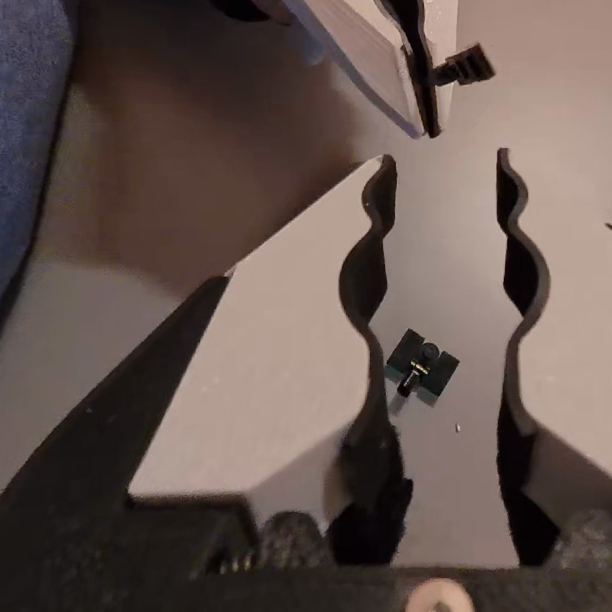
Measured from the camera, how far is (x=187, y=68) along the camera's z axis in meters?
0.285

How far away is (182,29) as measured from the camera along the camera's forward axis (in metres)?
0.292

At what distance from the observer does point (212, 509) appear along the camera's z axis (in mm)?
70

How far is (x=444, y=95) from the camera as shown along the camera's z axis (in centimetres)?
15.8

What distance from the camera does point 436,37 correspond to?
0.500ft

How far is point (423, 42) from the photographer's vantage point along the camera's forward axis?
15.1 cm

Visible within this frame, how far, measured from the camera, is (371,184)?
4.53 inches
